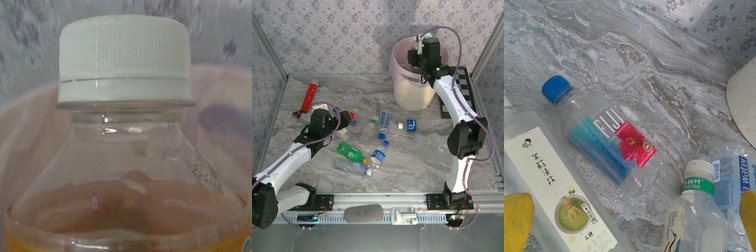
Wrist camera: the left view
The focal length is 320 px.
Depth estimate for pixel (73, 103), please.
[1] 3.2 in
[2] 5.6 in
1
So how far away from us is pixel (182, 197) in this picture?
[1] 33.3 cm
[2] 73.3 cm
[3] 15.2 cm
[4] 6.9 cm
4
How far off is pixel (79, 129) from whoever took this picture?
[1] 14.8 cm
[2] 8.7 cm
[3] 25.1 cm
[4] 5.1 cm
2
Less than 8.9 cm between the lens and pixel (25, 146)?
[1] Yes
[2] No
2
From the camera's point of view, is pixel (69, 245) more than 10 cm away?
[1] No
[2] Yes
1
